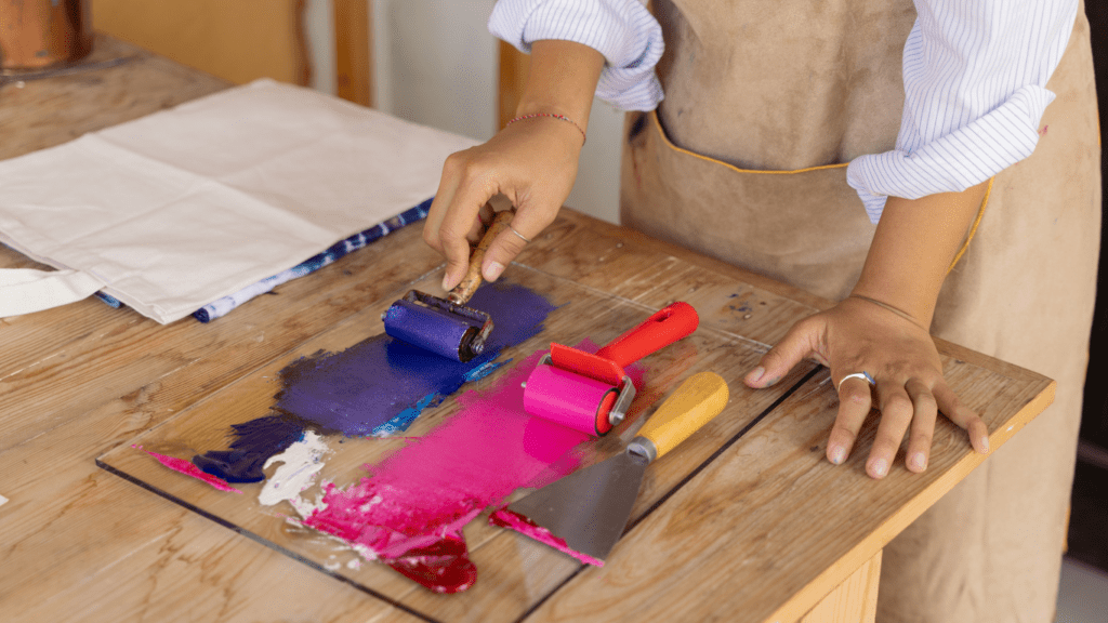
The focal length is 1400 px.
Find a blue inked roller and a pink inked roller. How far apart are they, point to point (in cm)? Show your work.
Blue inked roller: at (448, 312), depth ≈ 109.3 cm
Pink inked roller: at (601, 372), depth ≈ 100.0 cm
Gap across the image ≈ 12.4 cm
Depth gap = 109.3 − 100.0 = 9.3 cm
Total distance = √(gap across the image² + depth gap²) = √(12.4² + 9.3²) = 15.5 cm
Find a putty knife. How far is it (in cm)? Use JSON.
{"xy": [618, 477], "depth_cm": 93.3}
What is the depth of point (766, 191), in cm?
127.9
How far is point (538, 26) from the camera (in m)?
1.248
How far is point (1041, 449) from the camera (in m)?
1.344
